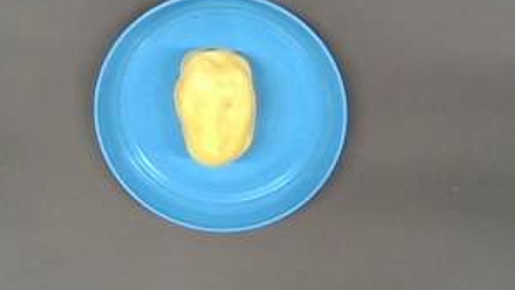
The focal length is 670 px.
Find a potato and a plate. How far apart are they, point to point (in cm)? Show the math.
Potato: at (214, 90), depth ≈ 48.8 cm
Plate: at (291, 157), depth ≈ 55.2 cm
Gap across the image ≈ 8.2 cm
Depth gap = 55.2 - 48.8 = 6.4 cm
Distance = √(gap across the image² + depth gap²) = √(8.2² + 6.4²) = 10.4 cm
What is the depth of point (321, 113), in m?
0.536
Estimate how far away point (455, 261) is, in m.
0.578
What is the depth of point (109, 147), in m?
0.541
